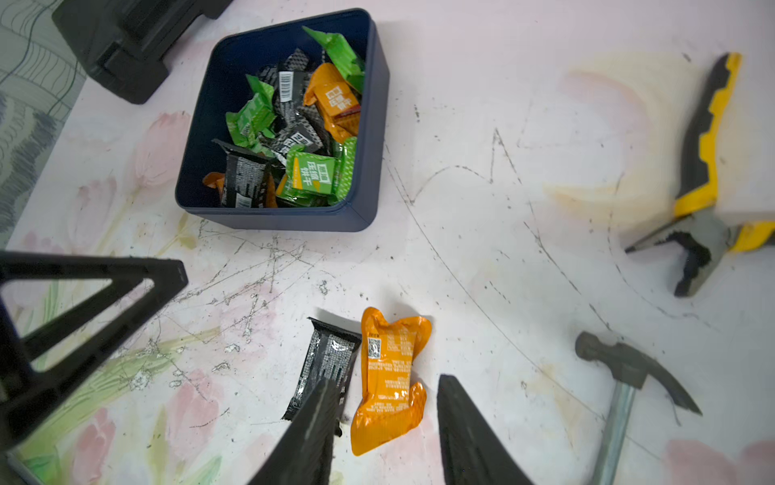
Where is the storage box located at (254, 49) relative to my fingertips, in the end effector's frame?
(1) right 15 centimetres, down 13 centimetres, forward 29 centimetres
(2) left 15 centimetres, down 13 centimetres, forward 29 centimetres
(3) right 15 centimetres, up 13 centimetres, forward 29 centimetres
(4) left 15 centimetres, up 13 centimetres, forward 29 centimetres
4
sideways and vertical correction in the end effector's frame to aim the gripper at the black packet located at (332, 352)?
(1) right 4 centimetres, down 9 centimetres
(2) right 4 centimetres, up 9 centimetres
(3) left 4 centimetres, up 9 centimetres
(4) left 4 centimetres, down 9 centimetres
4
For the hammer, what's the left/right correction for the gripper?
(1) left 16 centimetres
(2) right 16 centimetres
2
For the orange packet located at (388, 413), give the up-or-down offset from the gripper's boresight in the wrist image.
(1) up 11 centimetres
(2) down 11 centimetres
2
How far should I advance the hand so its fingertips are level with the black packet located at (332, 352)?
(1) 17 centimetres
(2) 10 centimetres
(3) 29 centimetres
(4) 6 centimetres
2
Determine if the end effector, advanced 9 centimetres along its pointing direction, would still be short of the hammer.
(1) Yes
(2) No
2
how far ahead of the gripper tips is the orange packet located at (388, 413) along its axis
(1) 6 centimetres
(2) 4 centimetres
1
